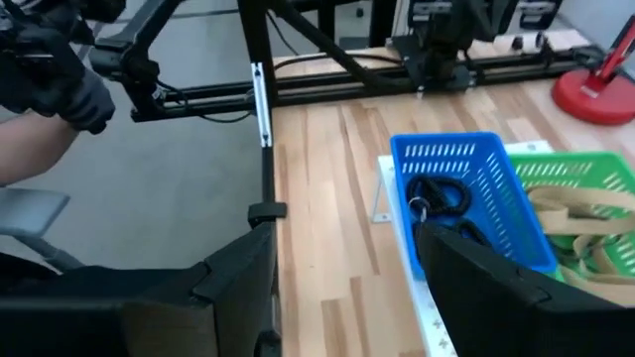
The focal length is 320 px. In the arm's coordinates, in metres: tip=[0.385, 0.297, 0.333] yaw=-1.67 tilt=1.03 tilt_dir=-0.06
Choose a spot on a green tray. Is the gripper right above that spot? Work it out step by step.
Green tray: at (593, 170)
Going straight down, the gripper lands: below the image
Gap right in the image ≈ 0.262 m
Gap up in the image ≈ 0.159 m
Image right, in the arm's axes = (cos(yaw), sin(yaw)) = (cos(-1.67), sin(-1.67)) = (-0.099, -0.995)
Image up, in the arm's axes = (-sin(yaw), cos(yaw)) = (0.995, -0.099)
Move = gap right × image right + gap up × image up = 0.262 × (-0.099, -0.995) + 0.159 × (0.995, -0.099) = (0.132, -0.276) m
Goal = tip + move = (0.385, 0.297) + (0.132, -0.276) = (0.517, 0.021) m
Length of the move = √(0.132² + (-0.276)²) = 0.306 m
Lined up (within 0.02 m)? 0.306 ≥ 0.02, so no
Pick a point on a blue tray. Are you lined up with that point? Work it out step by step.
Blue tray: at (463, 157)
Going straight down, the gripper lands: below the image
Gap right in the image ≈ 0.139 m
Gap up in the image ≈ 0.187 m
Image right, in the arm's axes = (cos(yaw), sin(yaw)) = (cos(-1.67), sin(-1.67)) = (-0.099, -0.995)
Image up, in the arm's axes = (-sin(yaw), cos(yaw)) = (0.995, -0.099)
Move = gap right × image right + gap up × image up = 0.139 × (-0.099, -0.995) + 0.187 × (0.995, -0.099) = (0.172, -0.157) m
Goal = tip + move = (0.385, 0.297) + (0.172, -0.157) = (0.557, 0.140) m
Length of the move = √(0.172² + (-0.157)²) = 0.233 m
Lined up (within 0.02 m)? 0.233 ≥ 0.02, so no
